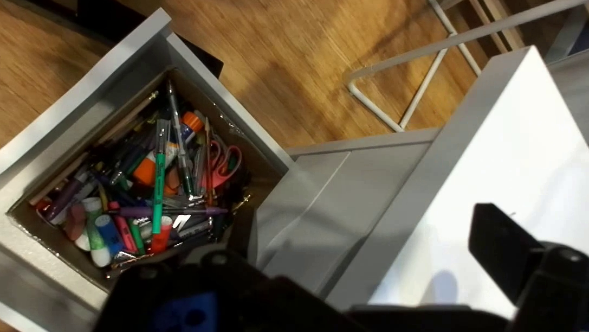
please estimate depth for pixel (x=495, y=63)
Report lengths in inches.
12.2 in
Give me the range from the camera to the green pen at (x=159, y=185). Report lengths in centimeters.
45.2 cm
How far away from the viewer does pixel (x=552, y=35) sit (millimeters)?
1573 mm
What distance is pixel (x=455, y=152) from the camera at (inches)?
10.4 in
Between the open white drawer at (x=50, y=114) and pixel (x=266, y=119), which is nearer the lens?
the open white drawer at (x=50, y=114)
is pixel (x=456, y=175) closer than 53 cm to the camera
yes
